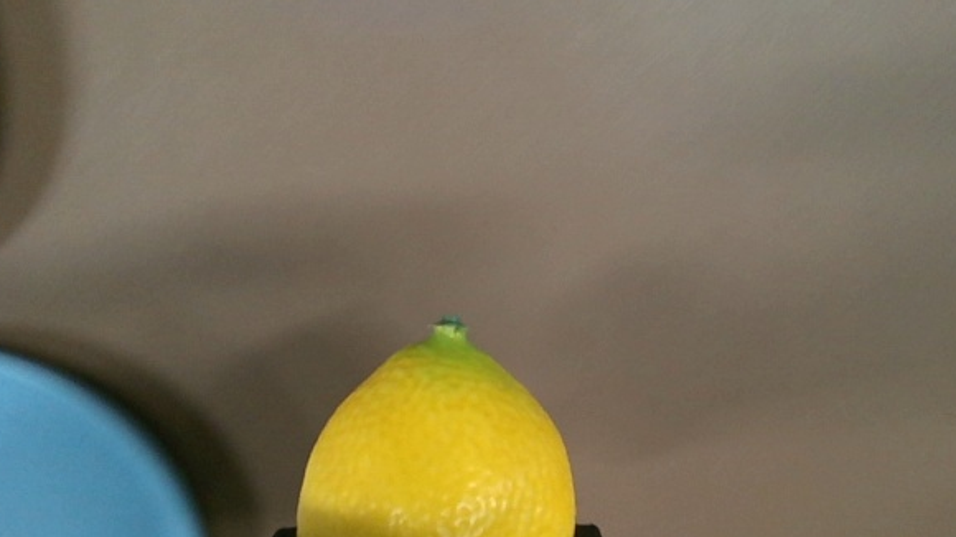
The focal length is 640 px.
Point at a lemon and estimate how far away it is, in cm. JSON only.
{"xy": [437, 504], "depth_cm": 12.6}
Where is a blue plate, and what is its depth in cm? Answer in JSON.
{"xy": [78, 536], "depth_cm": 28.1}
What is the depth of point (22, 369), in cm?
25.2
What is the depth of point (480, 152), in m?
0.24
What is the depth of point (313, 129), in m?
0.24
